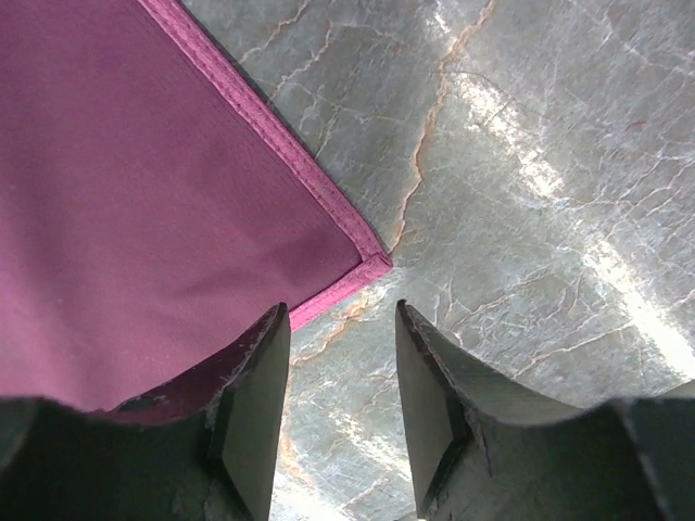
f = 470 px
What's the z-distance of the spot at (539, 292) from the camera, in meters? Roughly 0.17 m.
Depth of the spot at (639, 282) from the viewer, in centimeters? Roughly 16 cm.
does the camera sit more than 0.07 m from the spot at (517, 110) Yep.
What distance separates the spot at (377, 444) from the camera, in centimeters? Roughly 21 cm.
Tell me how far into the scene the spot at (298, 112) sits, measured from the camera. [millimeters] Roughly 136 mm.
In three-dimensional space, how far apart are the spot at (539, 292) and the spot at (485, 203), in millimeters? Roughly 42 mm.
